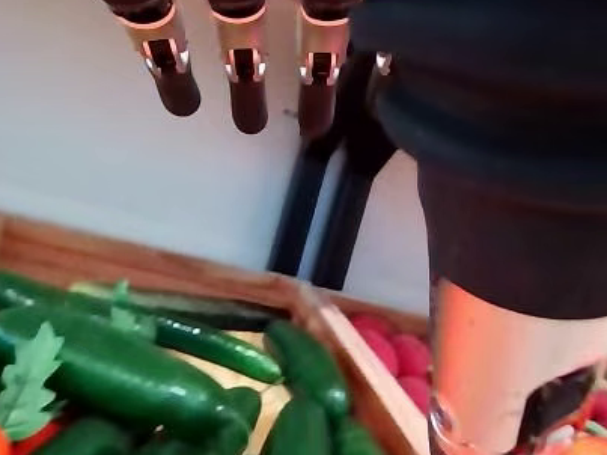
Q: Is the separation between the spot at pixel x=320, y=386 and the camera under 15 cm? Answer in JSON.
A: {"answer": false}
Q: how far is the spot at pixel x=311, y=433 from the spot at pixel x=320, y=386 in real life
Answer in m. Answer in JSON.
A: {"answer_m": 0.067}
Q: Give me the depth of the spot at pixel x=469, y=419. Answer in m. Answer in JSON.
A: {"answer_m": 0.087}
